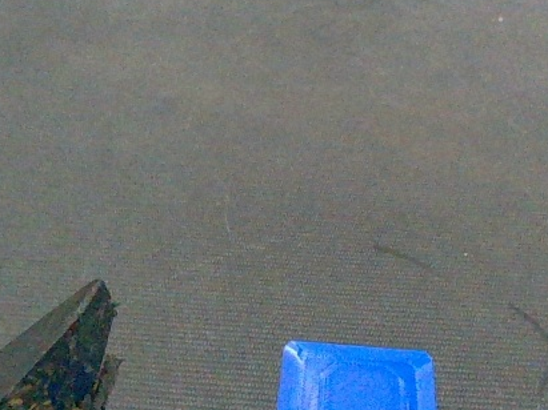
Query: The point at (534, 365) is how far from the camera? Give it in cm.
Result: 23.0 centimetres
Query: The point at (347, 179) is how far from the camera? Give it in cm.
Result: 30.6 centimetres
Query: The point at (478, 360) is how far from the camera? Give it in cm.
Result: 23.2 centimetres
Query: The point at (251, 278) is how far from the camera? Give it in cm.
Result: 26.5 centimetres
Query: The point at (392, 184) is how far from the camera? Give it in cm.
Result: 30.2 centimetres
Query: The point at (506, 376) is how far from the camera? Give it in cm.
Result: 22.7 centimetres
